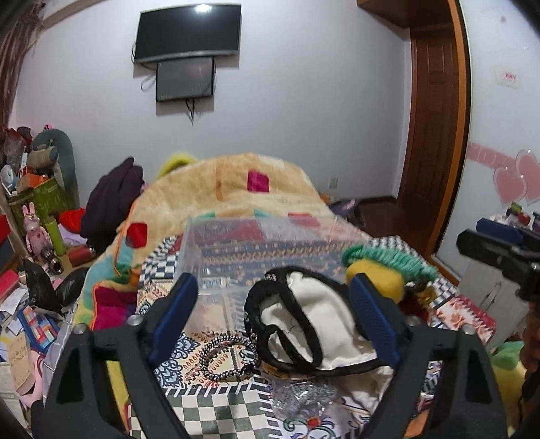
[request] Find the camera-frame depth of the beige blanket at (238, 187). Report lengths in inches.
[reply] Around 30.2 inches
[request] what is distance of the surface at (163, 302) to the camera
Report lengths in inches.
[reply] Around 3.2 inches
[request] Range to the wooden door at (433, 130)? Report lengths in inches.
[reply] Around 58.9 inches
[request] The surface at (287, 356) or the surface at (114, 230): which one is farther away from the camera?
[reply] The surface at (114, 230)
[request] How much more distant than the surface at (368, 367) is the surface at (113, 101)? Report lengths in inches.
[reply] Around 37.1 inches
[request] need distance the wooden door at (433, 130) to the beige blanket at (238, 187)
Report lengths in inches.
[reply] Around 76.5 inches
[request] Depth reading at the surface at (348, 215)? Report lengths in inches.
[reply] Around 60.6 inches
